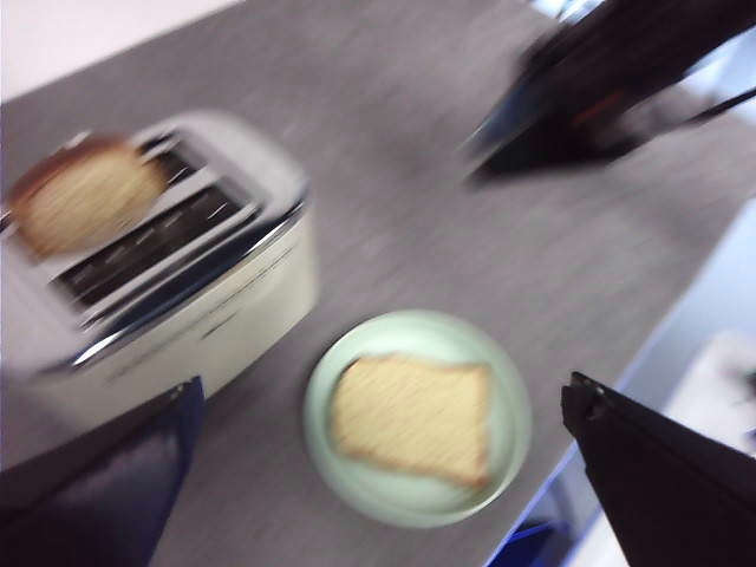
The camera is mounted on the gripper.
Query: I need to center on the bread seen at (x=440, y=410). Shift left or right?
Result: right
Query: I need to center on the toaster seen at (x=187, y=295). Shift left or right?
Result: left
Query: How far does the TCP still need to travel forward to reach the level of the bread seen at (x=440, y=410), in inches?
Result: about 12.6 in
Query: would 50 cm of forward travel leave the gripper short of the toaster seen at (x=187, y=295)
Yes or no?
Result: no
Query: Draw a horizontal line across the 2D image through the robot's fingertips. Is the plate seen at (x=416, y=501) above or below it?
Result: below
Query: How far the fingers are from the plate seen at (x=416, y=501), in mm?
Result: about 49 mm
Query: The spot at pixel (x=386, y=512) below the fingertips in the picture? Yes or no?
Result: yes
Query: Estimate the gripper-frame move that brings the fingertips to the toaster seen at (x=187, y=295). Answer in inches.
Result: left 5.3 in, down 2.5 in and forward 8.8 in
